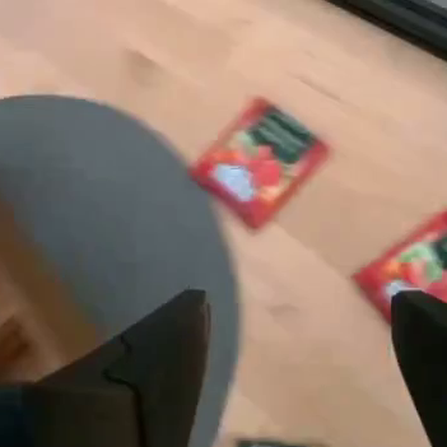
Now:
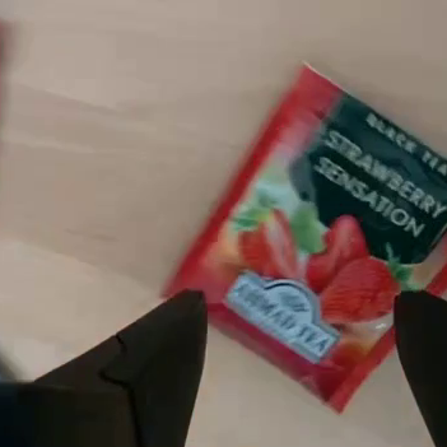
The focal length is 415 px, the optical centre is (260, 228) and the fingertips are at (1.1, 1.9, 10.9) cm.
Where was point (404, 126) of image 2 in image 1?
out of view
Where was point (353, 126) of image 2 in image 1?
out of view
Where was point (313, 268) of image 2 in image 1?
[433, 287]
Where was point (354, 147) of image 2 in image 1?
out of view
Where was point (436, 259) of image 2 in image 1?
out of view
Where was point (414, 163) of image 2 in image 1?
out of view
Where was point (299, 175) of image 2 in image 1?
[437, 247]
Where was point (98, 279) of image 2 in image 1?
[312, 262]
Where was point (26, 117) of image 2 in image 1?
[322, 184]
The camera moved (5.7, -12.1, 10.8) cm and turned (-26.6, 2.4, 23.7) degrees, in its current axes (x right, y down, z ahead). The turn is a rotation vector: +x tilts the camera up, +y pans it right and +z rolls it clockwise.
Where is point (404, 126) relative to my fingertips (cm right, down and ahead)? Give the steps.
Match in image 1: out of view, so can't triangulate
Estimated depth: about 9.9 cm
Right of the camera = (x - centre x) * depth / focal length = (404 - 260) * 9.9 / 415 = 3.4 cm
Down from the camera = (y - centre y) * depth / focal length = (126 - 228) * 9.9 / 415 = -2.4 cm
From the fingertips = (right, down, depth) - fingertips = (3.4, -2.4, 9.9) - (1.1, 1.9, 10.9) = (2.3, -4.3, -1.0) cm
Between the fingers? no
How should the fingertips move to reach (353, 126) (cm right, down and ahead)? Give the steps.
Match in image 1: out of view, so can't triangulate
Estimated depth: about 10.1 cm
Right of the camera = (x - centre x) * depth / focal length = (353 - 260) * 10.1 / 415 = 2.3 cm
Down from the camera = (y - centre y) * depth / focal length = (126 - 228) * 10.1 / 415 = -2.5 cm
From the fingertips = (right, down, depth) - fingertips = (2.3, -2.5, 10.1) - (1.1, 1.9, 10.9) = (1.2, -4.4, -0.8) cm
Between the fingers? no
